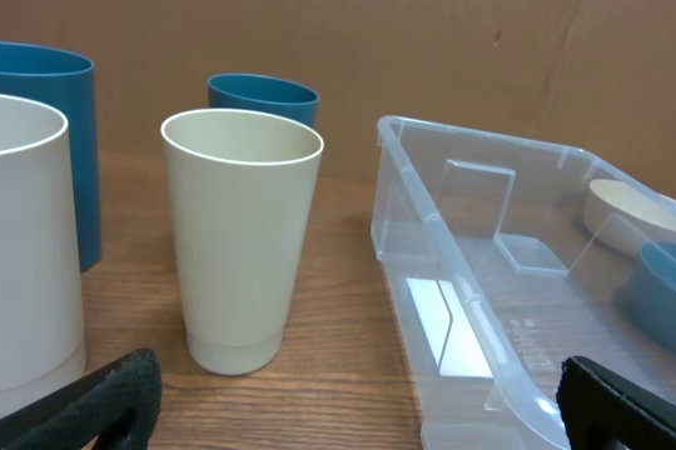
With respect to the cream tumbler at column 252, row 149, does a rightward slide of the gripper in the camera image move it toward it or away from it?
away from it
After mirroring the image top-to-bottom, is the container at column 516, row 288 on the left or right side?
right
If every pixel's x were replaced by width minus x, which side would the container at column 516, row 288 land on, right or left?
left
